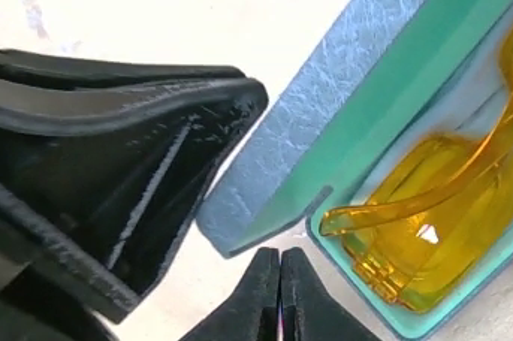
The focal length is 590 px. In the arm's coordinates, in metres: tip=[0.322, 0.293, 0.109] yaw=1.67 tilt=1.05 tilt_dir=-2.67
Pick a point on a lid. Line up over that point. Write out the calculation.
Lid: pixel (286, 169)
Where the gripper would land: (399, 248)
Gap right in the image ≈ -0.007 m
Gap up in the image ≈ 0.024 m
Image right, in the arm's axes = (cos(yaw), sin(yaw)) = (cos(1.67), sin(1.67)) = (-0.099, 0.995)
Image up, in the arm's axes = (-sin(yaw), cos(yaw)) = (-0.995, -0.099)
Move = gap right · image right + gap up · image up = -0.007 · (-0.099, 0.995) + 0.024 · (-0.995, -0.099) = (-0.023, -0.009) m
Target = tip + move = (0.322, 0.293) + (-0.023, -0.009) = (0.299, 0.284) m
Length of the move = √((-0.023)² + (-0.009)²) = 0.025 m
Lined up before the move (within 0.02 m)? 0.025 ≥ 0.02, so no
